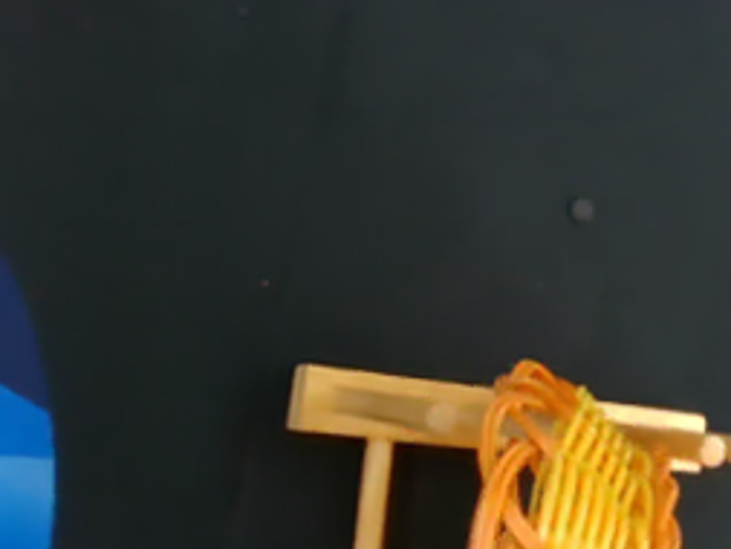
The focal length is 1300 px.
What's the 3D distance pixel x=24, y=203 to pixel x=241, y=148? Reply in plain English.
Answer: Around 70 millimeters, point to point.
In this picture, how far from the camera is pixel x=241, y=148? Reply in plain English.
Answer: Around 441 millimeters.
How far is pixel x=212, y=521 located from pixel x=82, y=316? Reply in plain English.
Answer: approx 78 millimeters
